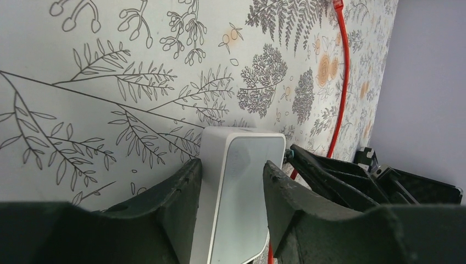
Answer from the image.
(1) Quick one: fingertip distance to the small white box located at (x=238, y=148)? [inches] Digits only.
Solution: 0.5
